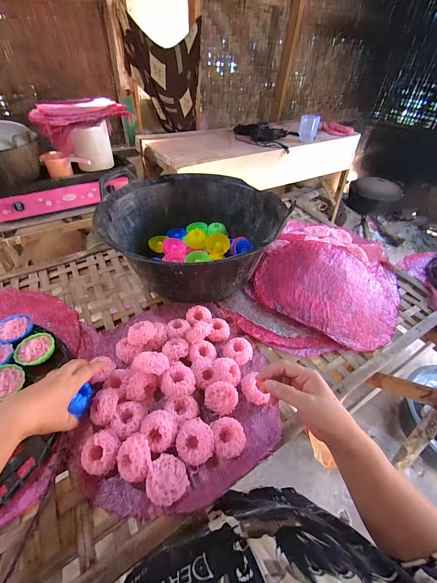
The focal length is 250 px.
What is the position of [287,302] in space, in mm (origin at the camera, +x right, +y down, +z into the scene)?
(157, 25, 563)

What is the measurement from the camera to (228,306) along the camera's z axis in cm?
56.3

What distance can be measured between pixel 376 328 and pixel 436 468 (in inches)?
42.82

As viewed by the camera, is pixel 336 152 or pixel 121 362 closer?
pixel 121 362

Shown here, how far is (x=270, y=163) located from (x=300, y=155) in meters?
0.216

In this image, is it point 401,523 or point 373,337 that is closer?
point 401,523

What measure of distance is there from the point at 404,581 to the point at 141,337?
0.419 meters

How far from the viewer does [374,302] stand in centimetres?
59.9

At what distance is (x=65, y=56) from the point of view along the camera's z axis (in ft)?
4.715

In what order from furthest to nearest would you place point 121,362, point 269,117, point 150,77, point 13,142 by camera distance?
point 269,117
point 150,77
point 13,142
point 121,362

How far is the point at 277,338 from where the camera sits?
0.507 m

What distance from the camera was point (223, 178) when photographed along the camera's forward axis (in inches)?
27.97

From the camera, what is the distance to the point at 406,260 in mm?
890

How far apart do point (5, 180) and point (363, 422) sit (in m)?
2.095

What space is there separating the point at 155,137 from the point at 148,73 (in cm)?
37.8

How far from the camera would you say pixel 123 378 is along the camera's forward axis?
412mm

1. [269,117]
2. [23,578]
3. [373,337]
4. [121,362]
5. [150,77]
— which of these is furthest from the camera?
[269,117]

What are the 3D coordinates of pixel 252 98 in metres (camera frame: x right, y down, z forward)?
(0.301, -1.684, 2.177)

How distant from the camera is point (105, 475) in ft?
1.103

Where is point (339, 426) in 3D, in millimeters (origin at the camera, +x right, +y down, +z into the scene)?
(144, 159, 295)

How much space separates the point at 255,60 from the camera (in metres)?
1.959

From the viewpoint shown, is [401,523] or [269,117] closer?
[401,523]

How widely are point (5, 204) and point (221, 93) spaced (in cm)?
175.6
